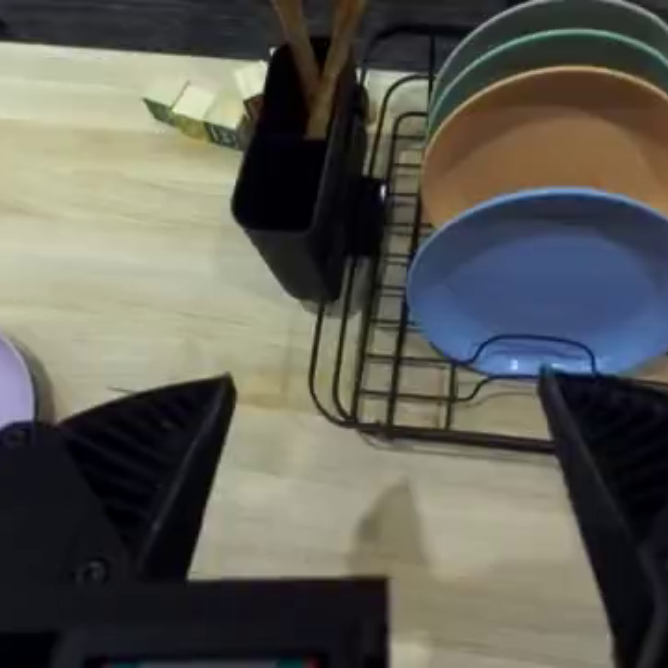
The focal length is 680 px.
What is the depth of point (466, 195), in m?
0.468
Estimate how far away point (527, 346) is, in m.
0.464
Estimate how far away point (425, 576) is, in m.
0.440
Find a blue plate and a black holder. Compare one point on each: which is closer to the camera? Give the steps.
Blue plate: at (557, 281), depth ≈ 42.1 cm
Black holder: at (301, 188), depth ≈ 48.7 cm
Compare the depths: 42.1 < 48.7
Answer: blue plate
